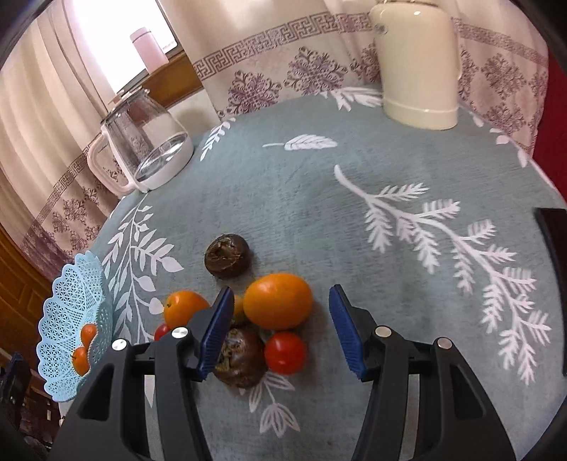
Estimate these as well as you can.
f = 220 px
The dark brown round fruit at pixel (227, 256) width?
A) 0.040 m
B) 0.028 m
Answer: A
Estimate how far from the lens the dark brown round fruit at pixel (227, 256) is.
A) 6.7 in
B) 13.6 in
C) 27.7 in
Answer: A
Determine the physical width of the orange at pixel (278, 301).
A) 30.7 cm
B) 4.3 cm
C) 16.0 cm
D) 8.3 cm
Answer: B
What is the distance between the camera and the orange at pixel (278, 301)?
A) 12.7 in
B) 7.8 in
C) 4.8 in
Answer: C
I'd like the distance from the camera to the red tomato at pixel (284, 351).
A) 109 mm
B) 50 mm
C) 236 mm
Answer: A
